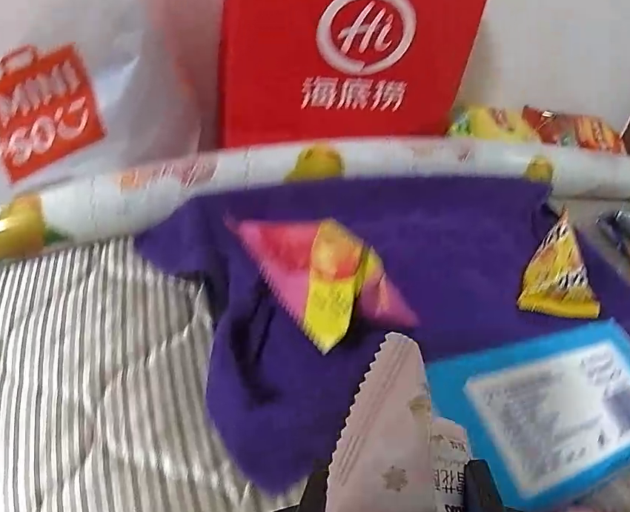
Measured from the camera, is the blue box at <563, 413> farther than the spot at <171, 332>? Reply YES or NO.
NO
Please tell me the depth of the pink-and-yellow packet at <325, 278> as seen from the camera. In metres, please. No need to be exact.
~0.26 metres
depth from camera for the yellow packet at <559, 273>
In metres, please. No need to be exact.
~0.32 metres
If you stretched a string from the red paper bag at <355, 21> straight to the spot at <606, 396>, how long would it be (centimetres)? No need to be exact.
~34 centimetres
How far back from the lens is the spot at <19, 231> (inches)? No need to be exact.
~12 inches
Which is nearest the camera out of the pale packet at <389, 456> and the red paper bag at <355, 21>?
The pale packet
